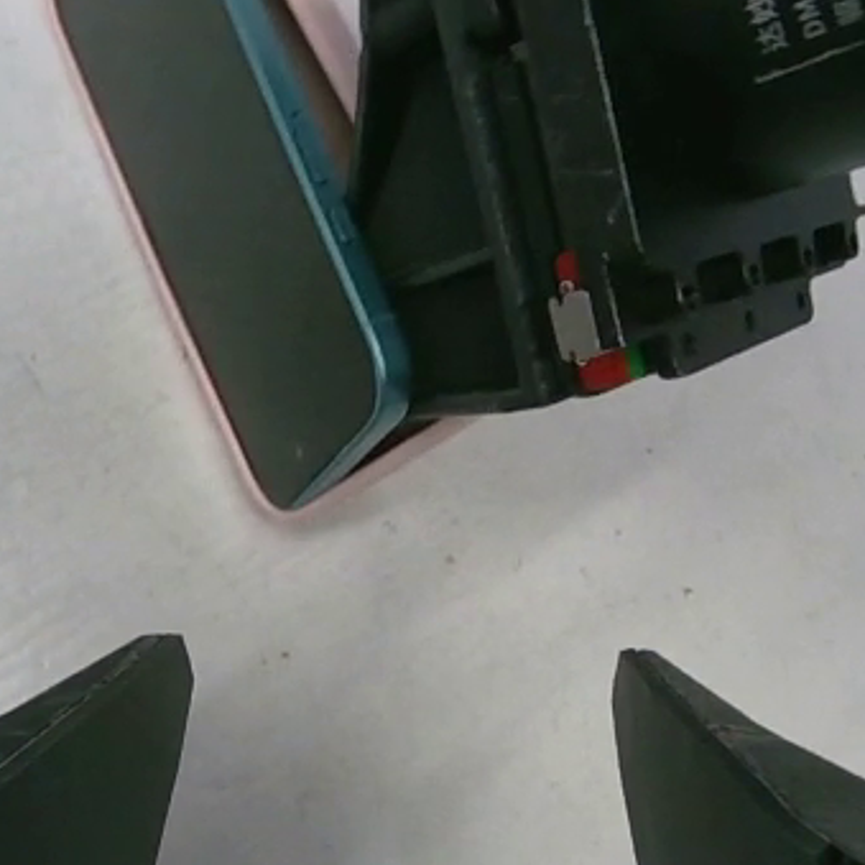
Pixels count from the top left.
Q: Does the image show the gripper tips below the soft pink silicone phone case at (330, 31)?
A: Yes
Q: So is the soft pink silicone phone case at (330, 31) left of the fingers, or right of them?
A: Left
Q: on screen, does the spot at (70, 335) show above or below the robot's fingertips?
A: Above
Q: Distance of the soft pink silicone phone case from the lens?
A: 18.8 cm
